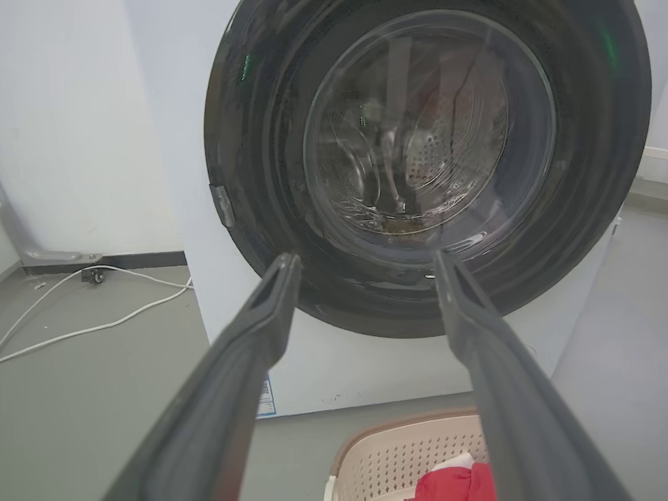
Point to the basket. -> x=393, y=449
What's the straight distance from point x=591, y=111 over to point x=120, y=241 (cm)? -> 128.5 centimeters.
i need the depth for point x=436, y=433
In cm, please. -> 48.9 centimeters.
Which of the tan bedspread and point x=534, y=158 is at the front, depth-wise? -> I don't see a tan bedspread.
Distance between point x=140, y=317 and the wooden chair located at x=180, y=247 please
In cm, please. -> The camera can't see the wooden chair from here.
